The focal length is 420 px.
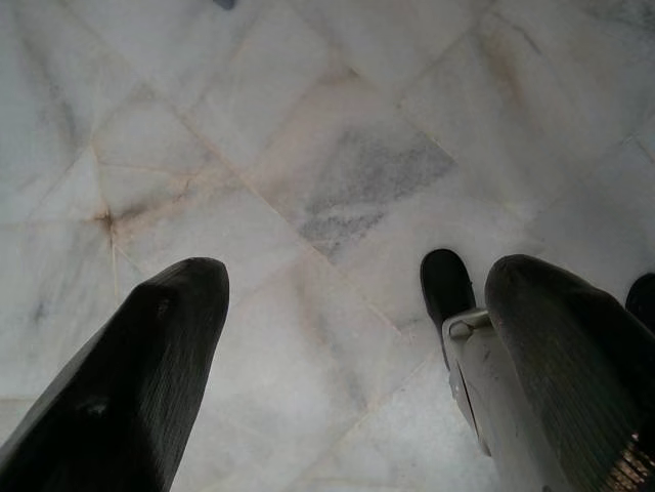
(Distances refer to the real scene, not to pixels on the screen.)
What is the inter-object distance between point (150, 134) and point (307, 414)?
1.782ft

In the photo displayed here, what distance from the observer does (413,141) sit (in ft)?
2.127

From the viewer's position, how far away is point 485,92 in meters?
0.633

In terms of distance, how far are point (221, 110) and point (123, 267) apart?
0.321 meters

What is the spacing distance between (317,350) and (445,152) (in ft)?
1.216

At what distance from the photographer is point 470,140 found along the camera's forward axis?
63.6cm

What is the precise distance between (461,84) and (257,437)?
0.651 m

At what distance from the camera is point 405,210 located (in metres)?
0.649

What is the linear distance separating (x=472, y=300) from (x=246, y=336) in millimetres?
364

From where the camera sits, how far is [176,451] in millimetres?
75

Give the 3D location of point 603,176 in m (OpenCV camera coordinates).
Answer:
(0.396, -0.103, 0.608)

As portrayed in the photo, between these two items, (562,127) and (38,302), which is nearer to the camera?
(562,127)

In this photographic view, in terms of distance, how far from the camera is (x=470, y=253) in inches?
25.02

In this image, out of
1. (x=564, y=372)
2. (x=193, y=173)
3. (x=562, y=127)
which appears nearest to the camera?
(x=564, y=372)

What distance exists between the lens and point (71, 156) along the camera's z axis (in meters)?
0.746

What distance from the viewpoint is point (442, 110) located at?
0.642m

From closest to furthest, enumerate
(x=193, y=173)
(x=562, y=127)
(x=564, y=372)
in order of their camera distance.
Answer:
(x=564, y=372) < (x=562, y=127) < (x=193, y=173)

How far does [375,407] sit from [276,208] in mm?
354

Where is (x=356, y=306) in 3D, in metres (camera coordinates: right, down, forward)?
(0.038, 0.095, 0.661)

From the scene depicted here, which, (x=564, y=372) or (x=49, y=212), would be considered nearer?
(x=564, y=372)

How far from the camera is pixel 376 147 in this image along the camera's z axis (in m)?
0.657

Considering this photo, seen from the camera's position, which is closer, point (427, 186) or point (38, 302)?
point (427, 186)

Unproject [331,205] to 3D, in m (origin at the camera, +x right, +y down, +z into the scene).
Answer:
(-0.003, -0.066, 0.667)
